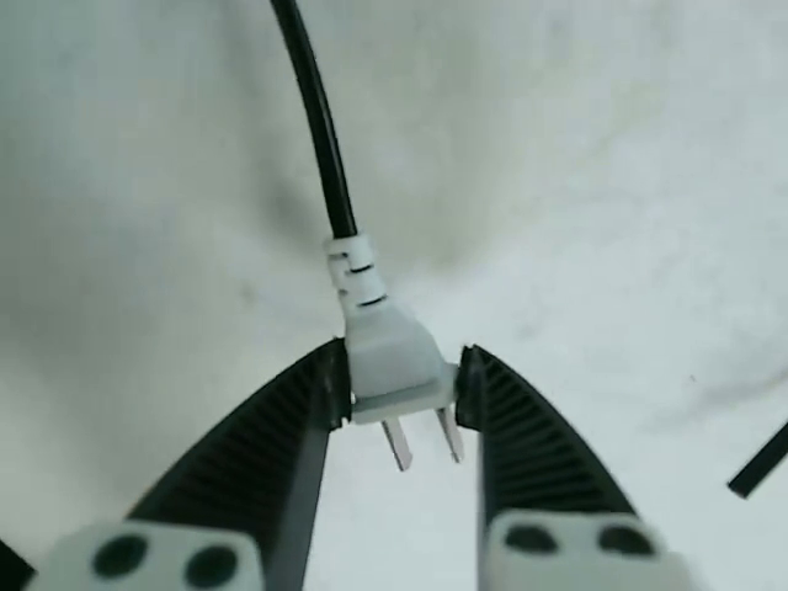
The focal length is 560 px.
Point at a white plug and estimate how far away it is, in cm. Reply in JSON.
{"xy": [400, 374], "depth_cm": 12.1}
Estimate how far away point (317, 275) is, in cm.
14.2
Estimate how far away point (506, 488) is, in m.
0.09
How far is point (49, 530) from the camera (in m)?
0.18
